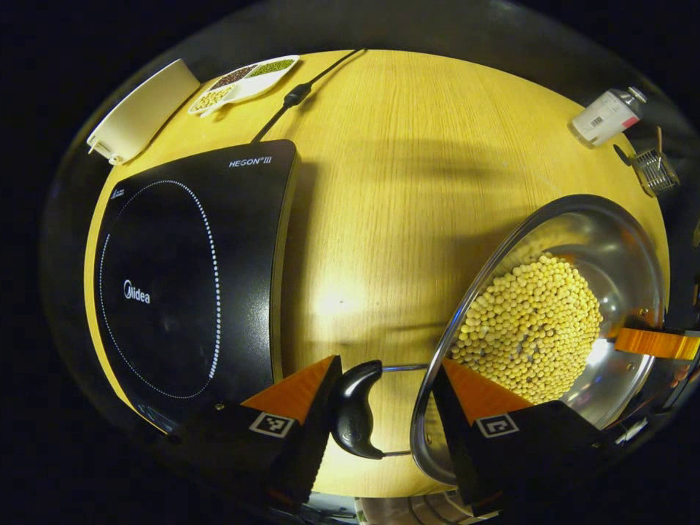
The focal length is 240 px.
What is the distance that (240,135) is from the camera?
0.664 ft

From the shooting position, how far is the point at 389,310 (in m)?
0.161

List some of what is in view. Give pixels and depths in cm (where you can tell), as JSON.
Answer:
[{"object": "induction cooktop", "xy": [189, 270], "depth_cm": 13.0}, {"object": "bottle", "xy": [605, 115]}, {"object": "wire basket", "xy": [655, 172]}, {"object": "sectioned dish", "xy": [243, 77]}, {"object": "desk", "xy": [394, 182], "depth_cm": 17.6}, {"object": "white appliance", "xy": [139, 109]}]

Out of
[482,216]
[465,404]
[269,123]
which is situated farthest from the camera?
[269,123]

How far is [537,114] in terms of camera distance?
6.88 inches

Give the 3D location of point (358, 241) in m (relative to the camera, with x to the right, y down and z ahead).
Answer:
(0.006, -0.017, 0.171)

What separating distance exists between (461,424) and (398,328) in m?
0.095

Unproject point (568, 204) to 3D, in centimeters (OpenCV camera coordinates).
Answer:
(12.8, -4.2, 9.0)

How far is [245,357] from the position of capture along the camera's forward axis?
120 millimetres

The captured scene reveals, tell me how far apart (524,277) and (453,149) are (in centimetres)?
14.3

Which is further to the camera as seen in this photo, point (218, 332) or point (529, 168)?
point (529, 168)

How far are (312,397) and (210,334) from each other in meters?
0.079

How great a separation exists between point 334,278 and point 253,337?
75 mm

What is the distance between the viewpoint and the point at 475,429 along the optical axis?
0.055 m

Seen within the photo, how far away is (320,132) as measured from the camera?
192 mm

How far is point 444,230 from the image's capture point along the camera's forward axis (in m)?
0.166

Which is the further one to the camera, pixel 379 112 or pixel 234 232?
pixel 379 112

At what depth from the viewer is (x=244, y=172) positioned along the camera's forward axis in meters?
0.135
